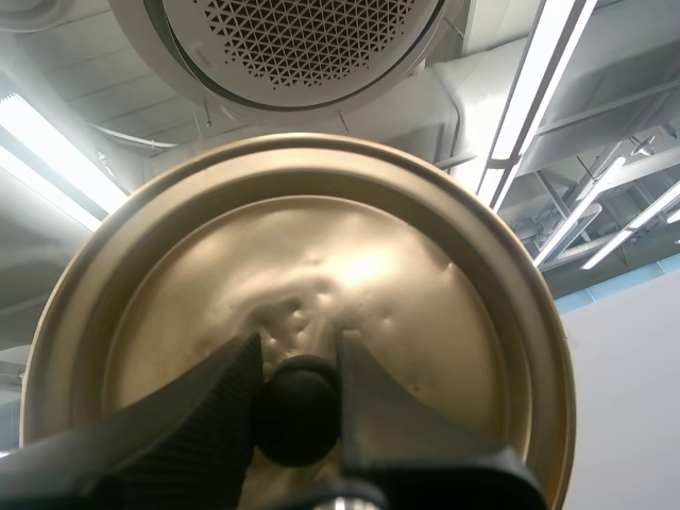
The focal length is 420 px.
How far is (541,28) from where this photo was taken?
1.35m

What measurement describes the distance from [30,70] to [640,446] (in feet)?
6.13

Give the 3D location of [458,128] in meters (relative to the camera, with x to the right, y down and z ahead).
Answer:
(0.558, -0.635, 2.076)

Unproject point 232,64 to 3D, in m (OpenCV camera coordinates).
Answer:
(-0.272, -0.448, 0.968)

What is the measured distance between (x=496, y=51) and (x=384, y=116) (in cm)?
70.4

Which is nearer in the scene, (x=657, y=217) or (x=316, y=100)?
(x=316, y=100)

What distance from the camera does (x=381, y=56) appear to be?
1.08 meters

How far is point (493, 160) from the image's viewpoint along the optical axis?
2226 millimetres

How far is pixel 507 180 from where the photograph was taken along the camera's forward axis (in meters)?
2.45

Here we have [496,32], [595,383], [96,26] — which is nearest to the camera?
[595,383]

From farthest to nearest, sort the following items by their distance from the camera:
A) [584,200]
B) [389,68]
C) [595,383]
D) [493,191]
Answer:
1. [584,200]
2. [493,191]
3. [389,68]
4. [595,383]

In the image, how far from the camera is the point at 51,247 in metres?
2.00

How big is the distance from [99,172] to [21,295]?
127.0cm

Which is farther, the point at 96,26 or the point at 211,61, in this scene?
the point at 96,26

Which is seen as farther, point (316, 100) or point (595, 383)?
point (316, 100)

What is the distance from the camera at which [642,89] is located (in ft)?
7.20

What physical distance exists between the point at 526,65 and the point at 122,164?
6.206ft

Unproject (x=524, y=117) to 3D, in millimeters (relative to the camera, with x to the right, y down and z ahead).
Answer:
(791, -612, 1839)

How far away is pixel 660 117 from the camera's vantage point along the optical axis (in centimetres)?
252.0

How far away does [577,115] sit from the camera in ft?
7.22

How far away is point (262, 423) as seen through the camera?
0.12 m

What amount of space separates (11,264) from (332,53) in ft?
6.42

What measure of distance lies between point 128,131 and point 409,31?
1.75 meters
